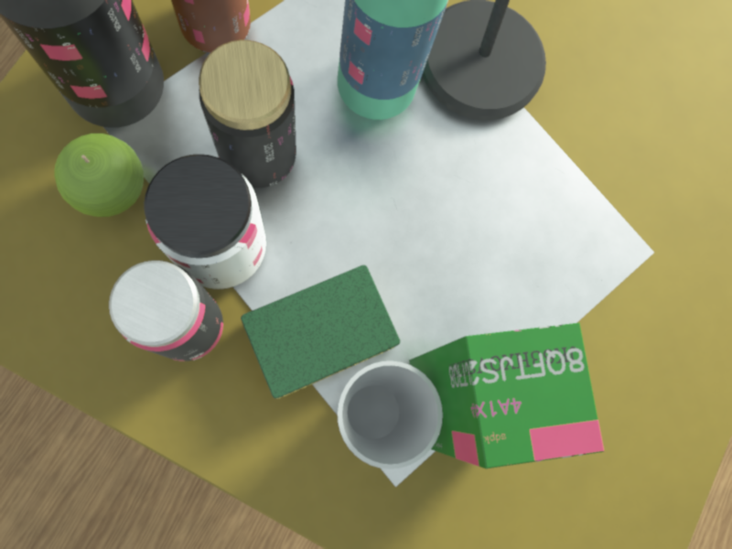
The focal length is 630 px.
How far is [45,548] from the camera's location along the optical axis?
132.8 cm

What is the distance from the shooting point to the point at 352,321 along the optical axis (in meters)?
0.522

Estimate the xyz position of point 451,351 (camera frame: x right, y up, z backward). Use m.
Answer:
(0.054, -0.048, -0.398)

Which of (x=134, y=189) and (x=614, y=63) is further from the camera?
(x=614, y=63)

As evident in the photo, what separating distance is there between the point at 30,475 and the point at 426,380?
1.239 m

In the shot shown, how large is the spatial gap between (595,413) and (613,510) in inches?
9.54

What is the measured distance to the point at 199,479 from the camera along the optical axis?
1.384 meters

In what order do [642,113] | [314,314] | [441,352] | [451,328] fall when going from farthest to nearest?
[642,113] → [451,328] → [314,314] → [441,352]

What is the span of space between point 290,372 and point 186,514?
1017 mm

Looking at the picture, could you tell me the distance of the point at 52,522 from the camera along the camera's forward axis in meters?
1.339

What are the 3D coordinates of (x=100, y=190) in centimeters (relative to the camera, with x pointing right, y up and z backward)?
(-21.1, 6.6, -50.3)

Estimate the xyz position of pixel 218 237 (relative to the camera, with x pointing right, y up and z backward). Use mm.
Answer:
(-102, 26, -438)

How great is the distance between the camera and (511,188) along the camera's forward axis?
59.7cm

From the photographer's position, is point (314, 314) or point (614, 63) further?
point (614, 63)

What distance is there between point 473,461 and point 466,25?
0.421 meters

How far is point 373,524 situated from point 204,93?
365 millimetres

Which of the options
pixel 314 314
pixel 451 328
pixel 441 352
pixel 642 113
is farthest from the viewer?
pixel 642 113

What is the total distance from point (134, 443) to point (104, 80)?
1.075 meters

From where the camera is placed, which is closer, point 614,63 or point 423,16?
point 423,16

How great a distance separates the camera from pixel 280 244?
0.565 meters

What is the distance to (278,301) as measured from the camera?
0.520m

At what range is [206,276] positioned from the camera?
1.624ft

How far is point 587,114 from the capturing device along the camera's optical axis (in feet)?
2.043
